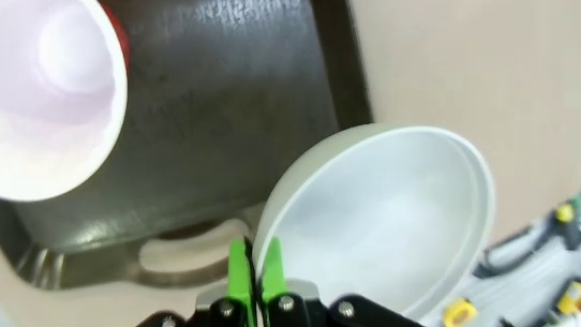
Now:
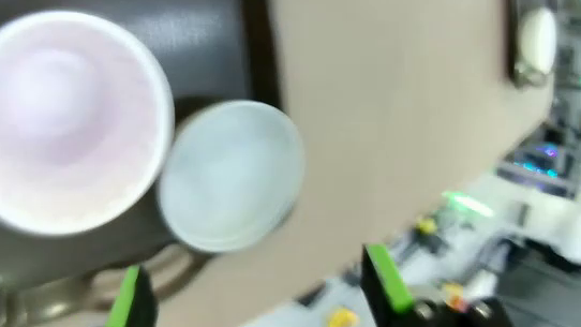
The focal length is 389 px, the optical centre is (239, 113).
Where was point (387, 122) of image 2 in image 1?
[515, 82]
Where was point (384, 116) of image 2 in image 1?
[511, 73]
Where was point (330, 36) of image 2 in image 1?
out of view
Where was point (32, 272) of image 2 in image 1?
[74, 235]
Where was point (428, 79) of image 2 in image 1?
[566, 29]
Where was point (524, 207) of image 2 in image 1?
out of view
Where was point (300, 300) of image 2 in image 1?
hidden
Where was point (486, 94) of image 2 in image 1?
out of view
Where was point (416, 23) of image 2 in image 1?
out of view
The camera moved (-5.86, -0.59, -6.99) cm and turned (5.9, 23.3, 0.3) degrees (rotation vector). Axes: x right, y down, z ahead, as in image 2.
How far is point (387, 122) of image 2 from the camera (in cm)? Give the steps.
In image 1: (515, 82)
Lens distortion: too large to triangulate
Depth by eye ≈ 42.3 cm
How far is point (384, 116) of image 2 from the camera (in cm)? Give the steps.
In image 1: (511, 73)
Lens distortion: too large to triangulate
Depth by eye ≈ 41.8 cm
